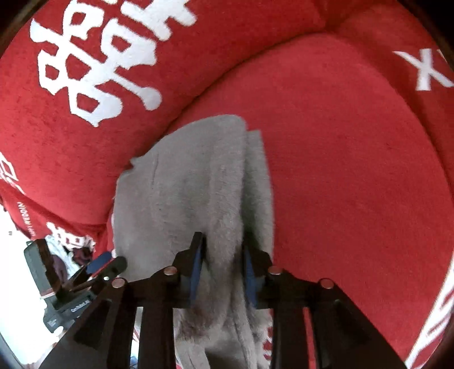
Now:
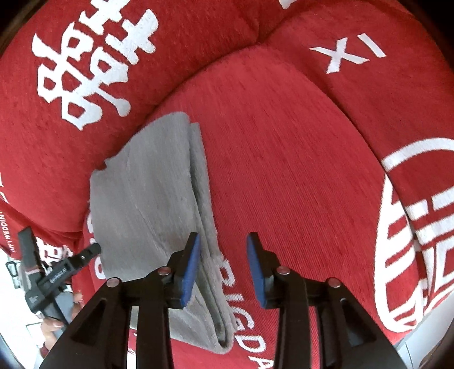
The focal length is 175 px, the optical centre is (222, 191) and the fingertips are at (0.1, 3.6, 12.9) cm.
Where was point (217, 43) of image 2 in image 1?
[280, 23]
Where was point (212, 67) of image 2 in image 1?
[273, 53]
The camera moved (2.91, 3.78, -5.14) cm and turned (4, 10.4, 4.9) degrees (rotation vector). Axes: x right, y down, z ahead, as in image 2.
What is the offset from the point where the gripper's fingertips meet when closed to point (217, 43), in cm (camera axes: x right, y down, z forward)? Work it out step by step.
Match in image 1: (280, 23)
Lens distortion: too large to triangulate
Estimated depth ≈ 16.7 cm
Right of the camera ≈ -0.7 cm
Down from the camera ≈ -19.2 cm
Offset = (right, down, depth) − fingertips = (-0.7, -19.2, 16.7) − (0.1, 3.6, 12.9) = (-0.8, -22.8, 3.8) cm
If I closed now, would that point be between the fingertips? no
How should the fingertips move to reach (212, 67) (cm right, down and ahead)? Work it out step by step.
Match in image 1: (273, 53)
Lens distortion: too large to triangulate
Estimated depth ≈ 19.9 cm
Right of the camera ≈ -1.5 cm
Down from the camera ≈ -17.2 cm
Offset = (right, down, depth) − fingertips = (-1.5, -17.2, 19.9) − (0.1, 3.6, 12.9) = (-1.6, -20.8, 7.0) cm
If I closed now, would that point be between the fingertips? no
